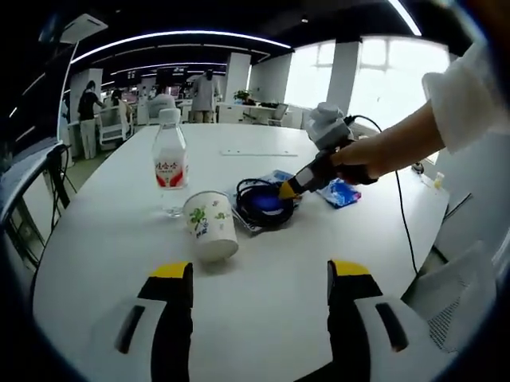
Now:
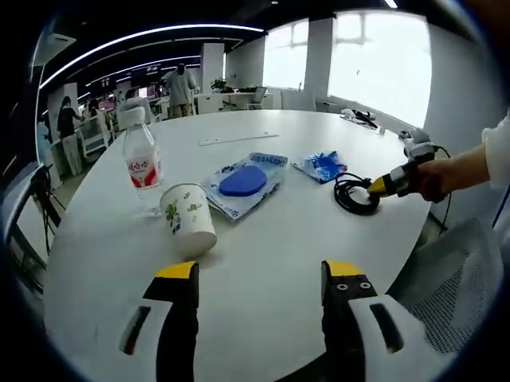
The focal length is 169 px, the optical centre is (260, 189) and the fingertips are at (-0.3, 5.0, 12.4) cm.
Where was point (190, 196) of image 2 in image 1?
[219, 204]
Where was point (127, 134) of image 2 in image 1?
[159, 133]
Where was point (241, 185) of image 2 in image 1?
[263, 200]
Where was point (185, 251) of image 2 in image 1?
[204, 256]
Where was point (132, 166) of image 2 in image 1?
[160, 165]
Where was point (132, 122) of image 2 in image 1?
[166, 121]
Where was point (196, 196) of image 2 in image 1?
[224, 206]
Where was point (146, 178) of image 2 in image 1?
[172, 179]
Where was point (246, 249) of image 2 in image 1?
[263, 261]
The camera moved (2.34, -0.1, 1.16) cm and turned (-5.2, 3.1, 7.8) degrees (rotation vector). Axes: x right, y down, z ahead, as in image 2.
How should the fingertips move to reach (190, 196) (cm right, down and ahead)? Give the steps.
In image 1: (219, 204)
Lens distortion: too large to triangulate
Estimated depth: about 20.4 cm
Right of the camera: about -9.0 cm
Down from the camera: about 0.8 cm
From the fingertips = (right, down, depth) - fingertips = (-9.0, 0.8, 20.4) - (-0.3, 5.0, 12.4) = (-8.7, -4.2, 8.0) cm
If I closed now, would that point be between the fingertips? no
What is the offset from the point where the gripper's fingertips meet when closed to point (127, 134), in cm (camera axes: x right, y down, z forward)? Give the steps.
In image 1: (159, 133)
Lens distortion: too large to triangulate
Estimated depth: about 16.8 cm
Right of the camera: about -18.3 cm
Down from the camera: about -7.5 cm
From the fingertips = (right, down, depth) - fingertips = (-18.3, -7.5, 16.8) - (-0.3, 5.0, 12.4) = (-18.0, -12.5, 4.4) cm
If I closed now, would that point be between the fingertips? no
